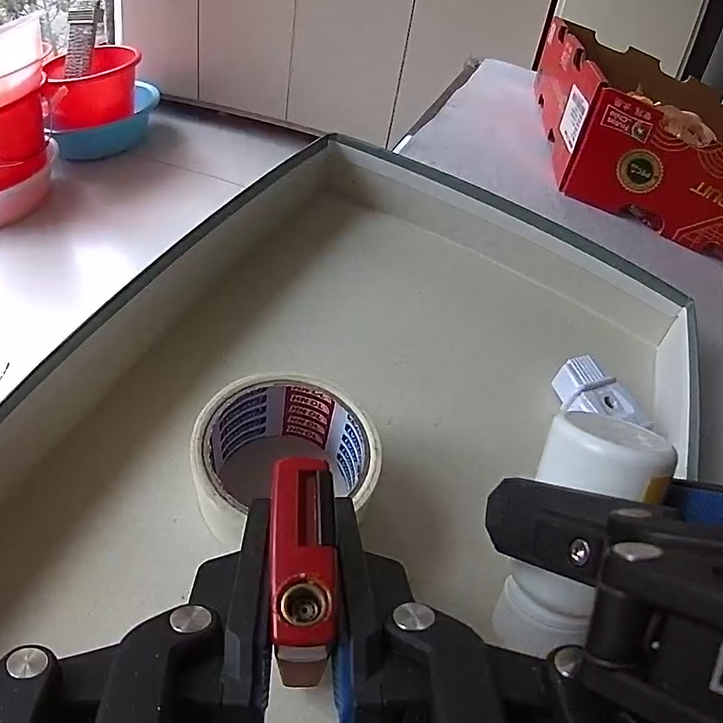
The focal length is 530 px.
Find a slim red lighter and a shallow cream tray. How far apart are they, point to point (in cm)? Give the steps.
Slim red lighter: pixel (301, 553), depth: about 8.1 cm
Shallow cream tray: pixel (677, 346), depth: about 20.1 cm
Offset in the image plane: about 18.1 cm
Depth offset = 20.1 - 8.1 = 12.0 cm
Straight-line distance = sqrt(offset in the image plane^2 + depth offset^2) = sqrt(18.1^2 + 12.0^2) = 21.7 cm
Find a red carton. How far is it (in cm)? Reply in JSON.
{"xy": [700, 171], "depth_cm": 26.0}
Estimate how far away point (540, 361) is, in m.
0.21
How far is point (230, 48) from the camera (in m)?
1.20
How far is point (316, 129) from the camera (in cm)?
129.2
